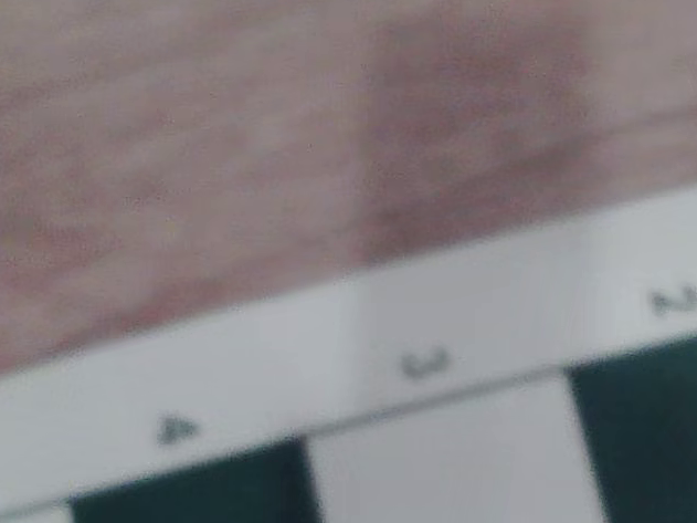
Ranking the point at (x=471, y=304) and the point at (x=78, y=62) by distance from the camera, which comes out farther?
the point at (x=78, y=62)

What's the camera's distance to the point at (x=27, y=374)?
8.2in

Depth estimate for the point at (x=231, y=66), please.
9.0in

So how far away from us is the point at (x=435, y=180) in this picture?
8.4in

